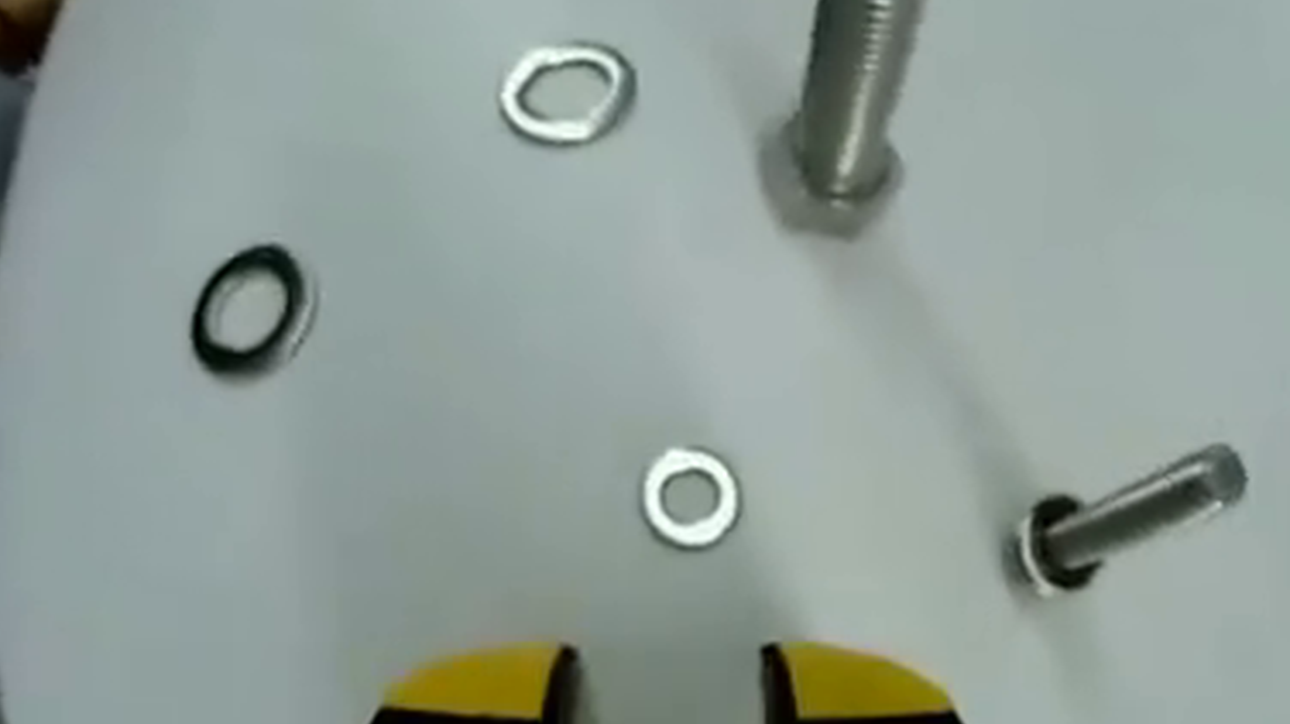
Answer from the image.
Q: Do you know how wide the small washer at (694,499) is?
A: 19 mm
Q: Which one is farther, camera-wise: the small washer at (694,499) or the small bolt at (1127,509)?
A: The small washer
Q: Say how far the small bolt at (1127,509) is from the large bolt at (845,70).
A: 91 mm
